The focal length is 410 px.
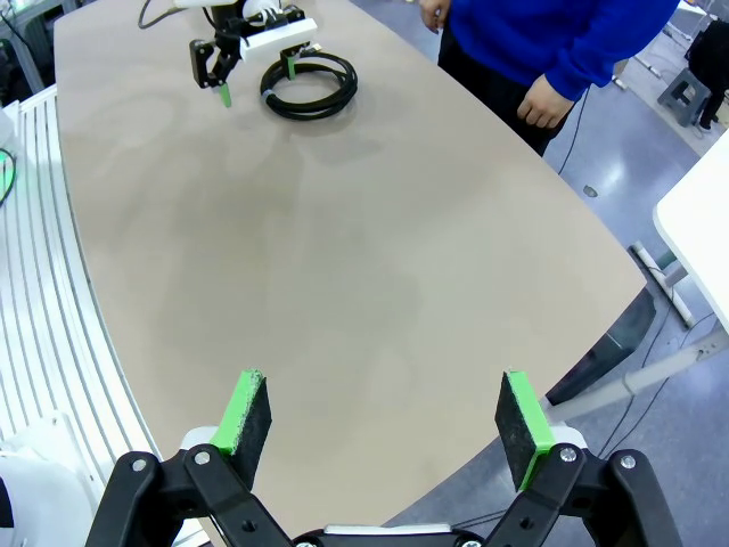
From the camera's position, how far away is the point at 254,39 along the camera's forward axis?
1.150ft

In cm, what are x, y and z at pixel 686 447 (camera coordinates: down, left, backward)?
(68.7, -133.1, -123.6)

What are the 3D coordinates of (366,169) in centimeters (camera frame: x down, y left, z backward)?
(-13.8, -0.1, -49.3)

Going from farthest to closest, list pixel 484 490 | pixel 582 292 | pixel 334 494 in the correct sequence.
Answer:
1. pixel 484 490
2. pixel 582 292
3. pixel 334 494

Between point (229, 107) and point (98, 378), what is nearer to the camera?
point (98, 378)

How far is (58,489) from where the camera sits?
0.346 m

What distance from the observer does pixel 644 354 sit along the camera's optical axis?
4.647 feet

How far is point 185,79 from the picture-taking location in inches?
21.49

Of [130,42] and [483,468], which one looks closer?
[130,42]

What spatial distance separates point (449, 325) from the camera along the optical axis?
0.410 m

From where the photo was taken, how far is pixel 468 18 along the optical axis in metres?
0.759

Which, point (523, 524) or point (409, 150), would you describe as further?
point (409, 150)

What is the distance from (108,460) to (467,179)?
59.1 centimetres

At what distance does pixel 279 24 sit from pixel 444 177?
271 millimetres

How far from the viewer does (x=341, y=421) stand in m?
0.353

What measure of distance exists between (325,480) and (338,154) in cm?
37.3

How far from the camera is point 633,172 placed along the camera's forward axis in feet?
6.472

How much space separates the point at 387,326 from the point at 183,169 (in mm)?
312

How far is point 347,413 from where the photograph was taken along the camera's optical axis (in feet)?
1.172

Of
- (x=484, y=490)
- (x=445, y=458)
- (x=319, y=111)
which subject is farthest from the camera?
(x=484, y=490)

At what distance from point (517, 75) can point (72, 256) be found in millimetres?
907

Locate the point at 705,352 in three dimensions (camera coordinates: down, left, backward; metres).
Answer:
(0.145, -0.695, -0.628)

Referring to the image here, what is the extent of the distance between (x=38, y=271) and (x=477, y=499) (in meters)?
1.290
